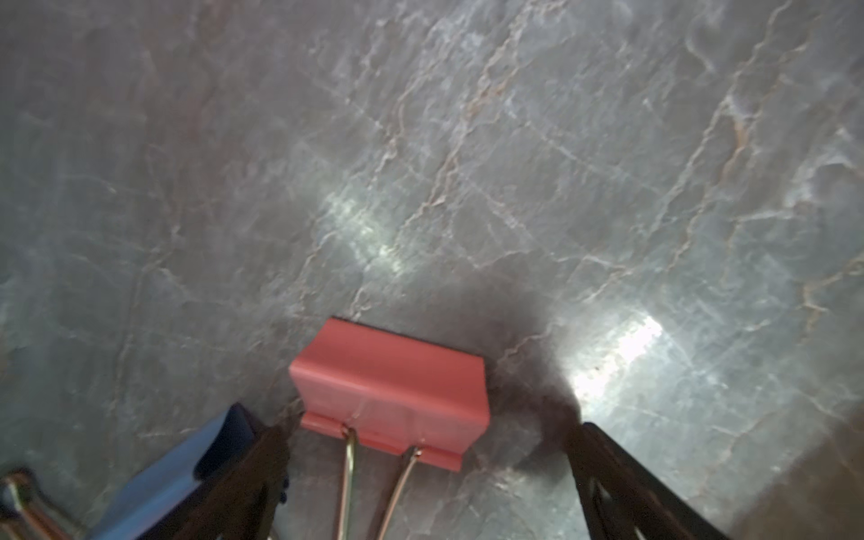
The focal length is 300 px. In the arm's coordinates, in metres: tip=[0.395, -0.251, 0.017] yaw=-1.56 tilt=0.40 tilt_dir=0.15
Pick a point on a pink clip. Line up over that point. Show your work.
Pink clip: at (390, 383)
Going straight down, the gripper lands at: (429, 438)
Gap right in the picture ≈ -0.009 m
Gap up in the picture ≈ 0.023 m
Picture right, in the arm's axes = (cos(yaw), sin(yaw)) = (cos(-1.56), sin(-1.56)) = (0.011, -1.000)
Picture up, in the arm's axes = (-sin(yaw), cos(yaw)) = (1.000, 0.011)
Move = gap right × picture right + gap up × picture up = -0.009 × (0.011, -1.000) + 0.023 × (1.000, 0.011) = (0.023, 0.009) m
New position = tip + move = (0.395, -0.251) + (0.023, 0.009) = (0.418, -0.242) m
Distance to move = √(0.023² + 0.009²) = 0.025 m
Already lined up (within 0.02 m)? 0.025 ≥ 0.02, so no
